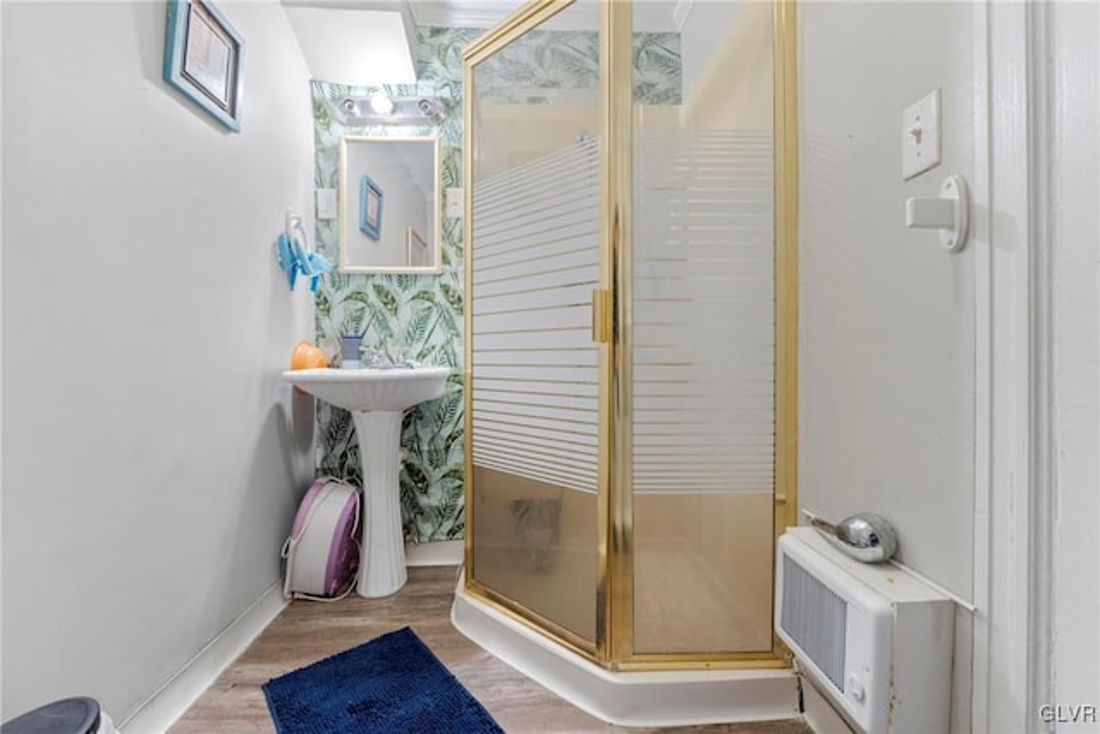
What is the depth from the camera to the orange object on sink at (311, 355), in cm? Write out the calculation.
Opposite edges: (289, 361), (329, 361)
True size across the view: about 15.5 cm
Size in pixels = 329 - 289 = 40 px
Focal length: about 440 px
Distance from the camera = focal length * true size / size in pixels = 440 * 15.5 / 40 = 170.5 cm
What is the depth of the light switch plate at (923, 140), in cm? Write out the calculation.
Opposite edges: (938, 89), (904, 180)
True size across the view: about 16.3 cm
Size in pixels = sqrt((938 - 904)^2 + (180 - 89)^2) = 97 px
Distance from the camera = focal length * true size / size in pixels = 440 * 16.3 / 97 = 73.9 cm
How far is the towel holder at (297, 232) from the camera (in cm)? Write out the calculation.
Opposite edges: (289, 207), (310, 251)
True size across the view: about 18.3 cm
Size in pixels = sqrt((310 - 289)^2 + (251 - 207)^2) = 49 px
Distance from the camera = focal length * true size / size in pixels = 440 * 18.3 / 49 = 164.3 cm
